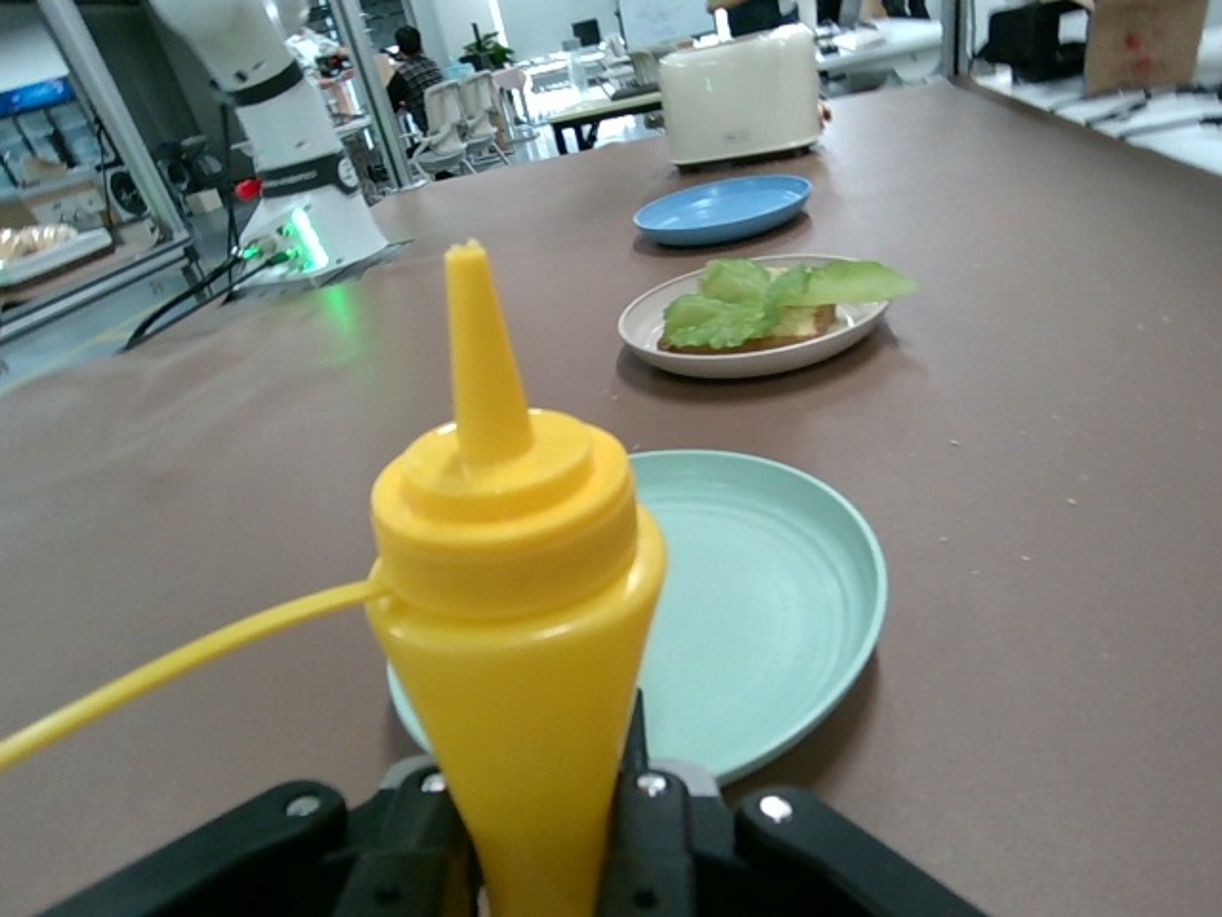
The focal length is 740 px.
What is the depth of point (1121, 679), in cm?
24.6
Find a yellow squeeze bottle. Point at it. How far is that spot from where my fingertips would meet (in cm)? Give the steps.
Where the fingertips would meet: at (567, 731), depth ≈ 16.4 cm
Yellow squeeze bottle: at (520, 568), depth ≈ 8.5 cm
Forward = object depth - fingertip depth = 8.5 - 16.4 = -7.9 cm
Right of the fingertips ≈ 0.0 cm
Down from the fingertips ≈ -4.8 cm
Distance = √(forward² + right² + down²) = √((-7.9)² + 0.0² + (-4.8)²) = 9.2 cm
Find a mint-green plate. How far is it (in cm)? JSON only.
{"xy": [774, 593], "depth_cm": 30.5}
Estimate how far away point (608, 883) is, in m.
0.088
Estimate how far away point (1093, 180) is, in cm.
71.6
